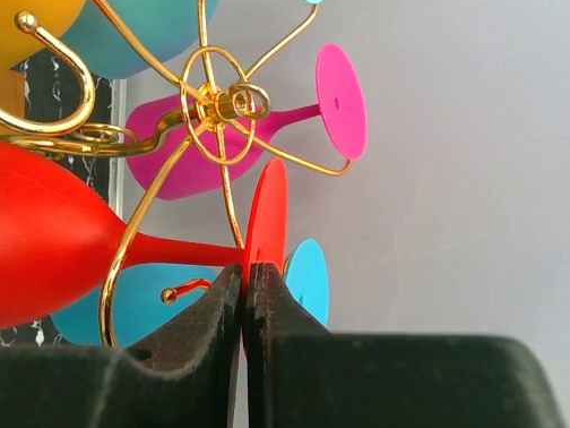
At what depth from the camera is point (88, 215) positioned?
0.159 metres

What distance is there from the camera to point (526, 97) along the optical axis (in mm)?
348

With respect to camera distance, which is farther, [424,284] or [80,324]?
[424,284]

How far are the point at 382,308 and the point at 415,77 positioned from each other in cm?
20.5

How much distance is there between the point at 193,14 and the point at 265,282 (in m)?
0.223

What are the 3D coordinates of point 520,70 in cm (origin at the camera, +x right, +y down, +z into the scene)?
(18.4, -11.2, 35.3)

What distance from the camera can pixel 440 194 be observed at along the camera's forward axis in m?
0.375

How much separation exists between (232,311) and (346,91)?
0.231m

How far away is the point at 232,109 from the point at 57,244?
9.9 centimetres

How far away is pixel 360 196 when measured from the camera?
0.413m

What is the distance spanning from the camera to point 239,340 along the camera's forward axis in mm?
87

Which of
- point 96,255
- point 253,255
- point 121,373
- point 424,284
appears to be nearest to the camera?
point 121,373

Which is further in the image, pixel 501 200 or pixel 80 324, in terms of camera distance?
pixel 501 200

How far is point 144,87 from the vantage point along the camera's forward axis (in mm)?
585

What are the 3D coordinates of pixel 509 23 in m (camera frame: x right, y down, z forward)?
(0.180, -0.153, 0.361)

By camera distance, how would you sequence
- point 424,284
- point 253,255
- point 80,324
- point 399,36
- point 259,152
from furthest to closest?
1. point 399,36
2. point 424,284
3. point 259,152
4. point 80,324
5. point 253,255

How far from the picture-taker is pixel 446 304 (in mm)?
364

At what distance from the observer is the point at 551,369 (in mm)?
322

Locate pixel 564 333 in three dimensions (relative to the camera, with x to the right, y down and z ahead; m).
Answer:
(0.200, 0.085, 0.320)

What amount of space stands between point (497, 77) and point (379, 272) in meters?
0.186

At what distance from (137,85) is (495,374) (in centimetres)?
62.0

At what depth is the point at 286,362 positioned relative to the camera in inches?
1.30
